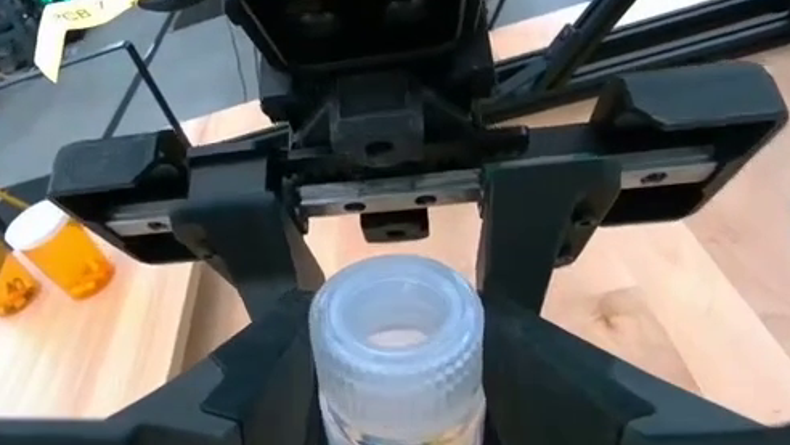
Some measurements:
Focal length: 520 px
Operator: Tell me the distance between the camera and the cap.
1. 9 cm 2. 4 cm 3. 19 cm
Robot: 1. 9 cm
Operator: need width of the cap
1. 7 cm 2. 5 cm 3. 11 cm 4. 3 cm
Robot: 4. 3 cm
